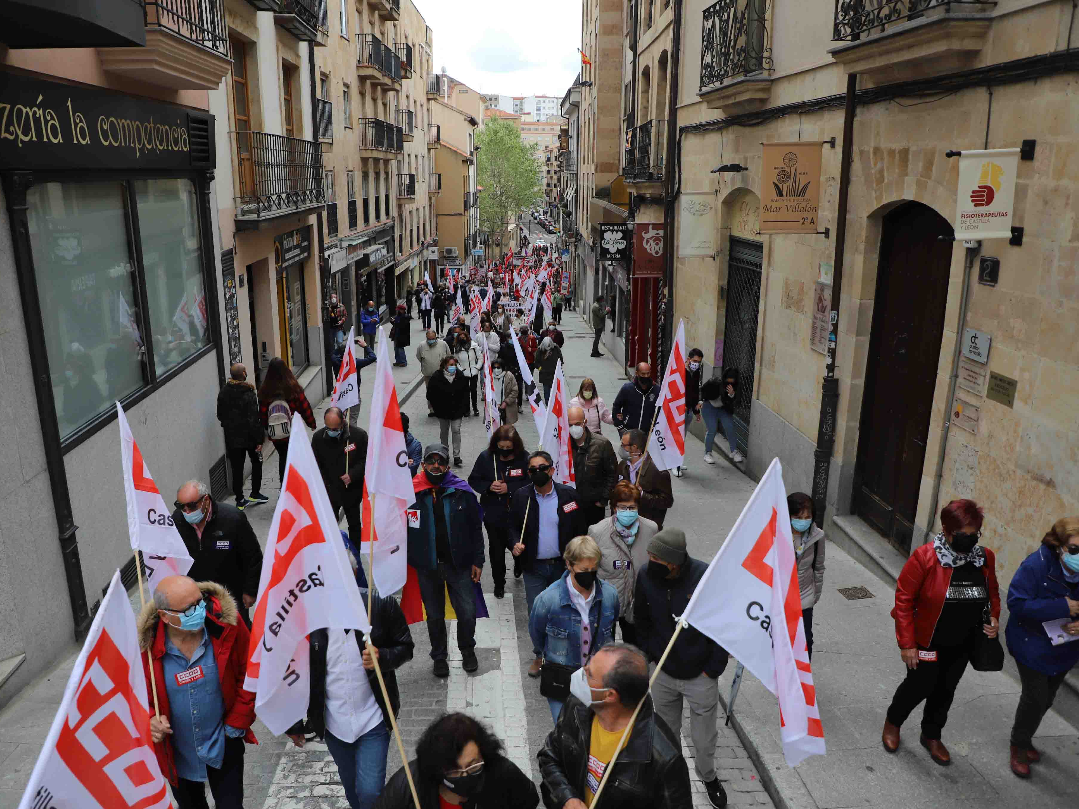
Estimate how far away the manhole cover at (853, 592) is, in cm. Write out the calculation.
Edges: (838, 589), (874, 595)
Actual span ≈ 34.6 cm
Apparent span = √((874 - 838)² + (595 - 589)²) = 36 px
Focal length ≈ 850 px
Distance = focal length × actual span / apparent span = 850 × 34.6 / 36 = 816.9 cm
